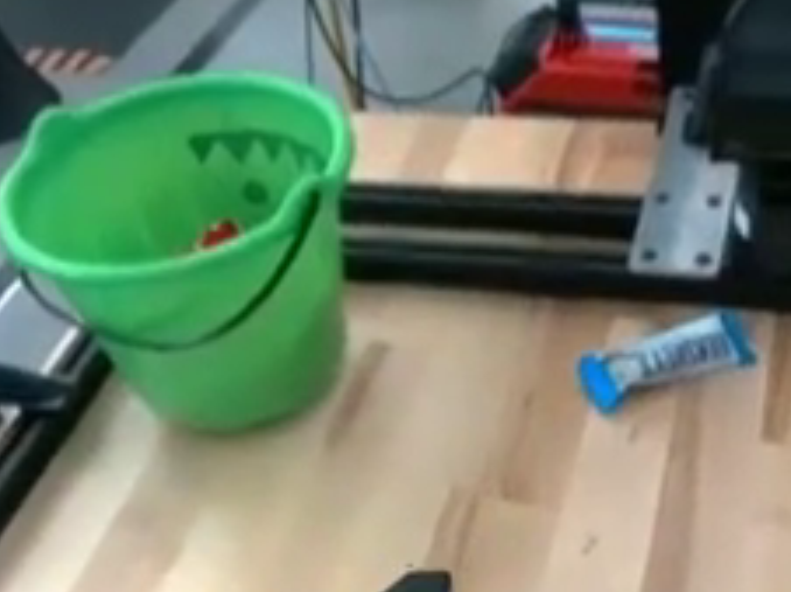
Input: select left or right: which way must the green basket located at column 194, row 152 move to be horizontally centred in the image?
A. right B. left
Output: A
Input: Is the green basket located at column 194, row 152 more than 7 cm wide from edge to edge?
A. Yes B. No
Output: A
